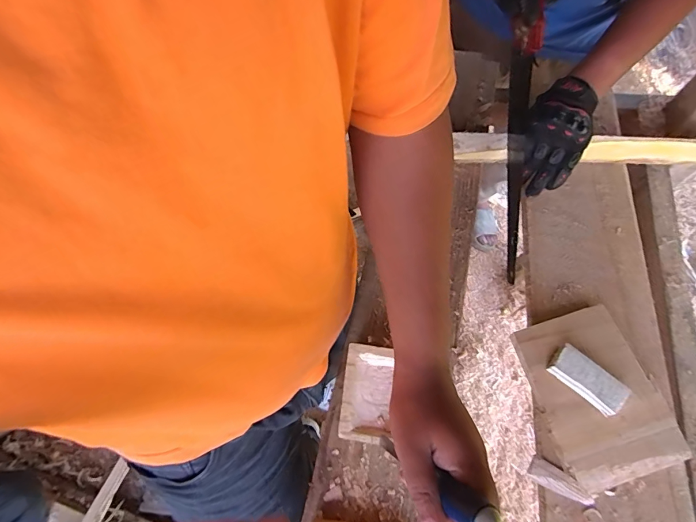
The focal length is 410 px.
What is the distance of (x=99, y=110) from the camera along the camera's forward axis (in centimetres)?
14.6

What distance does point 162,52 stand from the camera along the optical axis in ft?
0.49

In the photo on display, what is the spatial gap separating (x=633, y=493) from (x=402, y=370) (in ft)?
1.26

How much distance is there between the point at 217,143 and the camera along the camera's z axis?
185mm

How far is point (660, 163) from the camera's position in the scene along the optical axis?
0.66 meters

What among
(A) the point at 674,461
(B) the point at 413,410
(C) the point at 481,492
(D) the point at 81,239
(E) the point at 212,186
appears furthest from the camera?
(A) the point at 674,461

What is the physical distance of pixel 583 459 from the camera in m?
0.48

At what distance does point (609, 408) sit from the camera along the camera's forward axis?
488 mm

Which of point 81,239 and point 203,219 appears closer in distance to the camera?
point 81,239

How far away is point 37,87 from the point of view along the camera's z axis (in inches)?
5.13

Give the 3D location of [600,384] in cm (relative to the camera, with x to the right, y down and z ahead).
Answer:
(31.0, 15.2, 49.6)

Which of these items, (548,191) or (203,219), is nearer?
(203,219)

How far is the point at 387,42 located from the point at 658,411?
55.7 cm

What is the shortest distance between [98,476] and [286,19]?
4.297ft

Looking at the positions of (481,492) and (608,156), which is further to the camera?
(608,156)

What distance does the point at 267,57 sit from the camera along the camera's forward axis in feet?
0.58

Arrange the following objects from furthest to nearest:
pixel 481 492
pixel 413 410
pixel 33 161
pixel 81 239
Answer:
pixel 413 410 → pixel 481 492 → pixel 81 239 → pixel 33 161

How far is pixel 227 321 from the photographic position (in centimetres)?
24.2

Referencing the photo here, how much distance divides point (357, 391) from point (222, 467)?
17.0 centimetres

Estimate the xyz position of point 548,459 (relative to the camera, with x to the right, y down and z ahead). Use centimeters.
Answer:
(25.2, 24.9, 51.0)

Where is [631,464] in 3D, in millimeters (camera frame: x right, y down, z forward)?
(339, 243, 484)

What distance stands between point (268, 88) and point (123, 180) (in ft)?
0.24

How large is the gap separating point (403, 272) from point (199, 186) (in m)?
0.19
